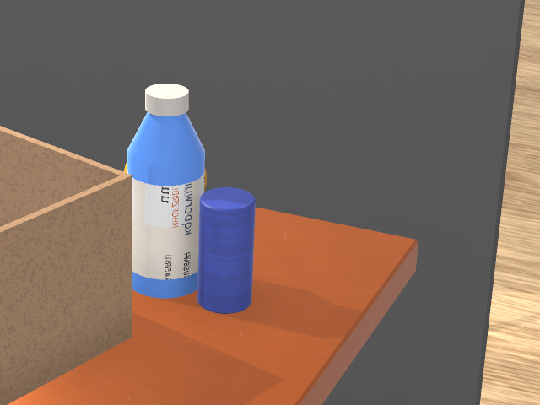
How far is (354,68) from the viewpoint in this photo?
143.5 cm

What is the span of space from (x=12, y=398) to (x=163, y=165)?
0.195 metres

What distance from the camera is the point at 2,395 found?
953mm

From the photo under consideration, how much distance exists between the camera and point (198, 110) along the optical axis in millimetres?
1515

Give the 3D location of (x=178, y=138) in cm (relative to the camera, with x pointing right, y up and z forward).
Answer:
(-6.3, 4.4, 105.4)

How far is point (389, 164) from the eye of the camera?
145.9 cm

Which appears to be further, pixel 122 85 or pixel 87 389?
pixel 122 85

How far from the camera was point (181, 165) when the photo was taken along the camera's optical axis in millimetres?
1054

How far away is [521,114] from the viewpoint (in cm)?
326.9

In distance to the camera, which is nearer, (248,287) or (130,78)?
(248,287)

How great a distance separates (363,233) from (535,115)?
2132 millimetres

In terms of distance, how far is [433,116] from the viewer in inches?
56.03

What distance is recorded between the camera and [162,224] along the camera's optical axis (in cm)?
106.9

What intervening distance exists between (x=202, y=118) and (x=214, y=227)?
1.572ft

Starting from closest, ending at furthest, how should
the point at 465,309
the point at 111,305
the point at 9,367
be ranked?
the point at 9,367, the point at 111,305, the point at 465,309

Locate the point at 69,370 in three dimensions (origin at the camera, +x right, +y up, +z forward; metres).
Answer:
(-0.131, -0.110, 0.998)

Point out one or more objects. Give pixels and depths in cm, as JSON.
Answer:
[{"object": "cylinder", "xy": [226, 250], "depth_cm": 105.4}]

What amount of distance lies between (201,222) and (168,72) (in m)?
0.478
